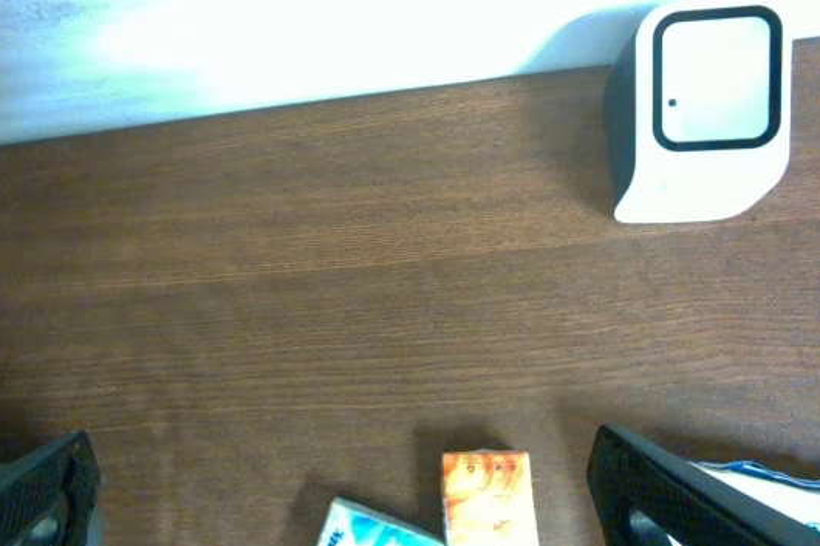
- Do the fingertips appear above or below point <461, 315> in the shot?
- below
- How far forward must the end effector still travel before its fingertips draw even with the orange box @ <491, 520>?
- 13 cm
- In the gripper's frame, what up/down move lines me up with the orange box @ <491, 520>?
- 19 cm down
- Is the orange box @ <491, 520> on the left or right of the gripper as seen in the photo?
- right
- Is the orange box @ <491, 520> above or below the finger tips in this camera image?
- below
